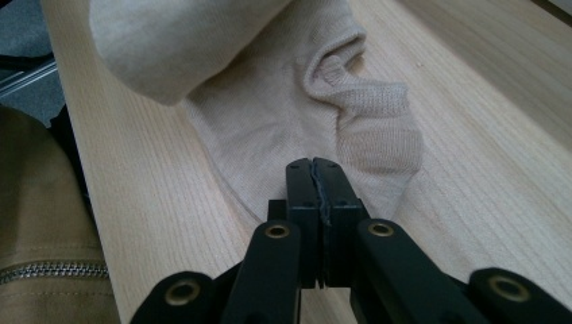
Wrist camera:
**Question:** Which is further into the scene, pixel 234,62 or the sock near 169,41?
**Answer:** pixel 234,62

**Question:** Range to pixel 161,70?
**Answer:** 0.108 m

**Question:** Along the viewing direction, how far away is pixel 138,84?
**Answer:** 0.109 m

**Question:** depth from camera for pixel 545,149
**Answer:** 0.109 m

**Question:** Next, the distance between pixel 162,240 and the sock near 169,41.
**Answer:** 0.077 m

**Question:** Give me the range from the camera to pixel 389,68.
**Answer:** 0.134 m

**Question:** How far does the camera sit from pixel 292,112?
**Answer:** 0.119 m

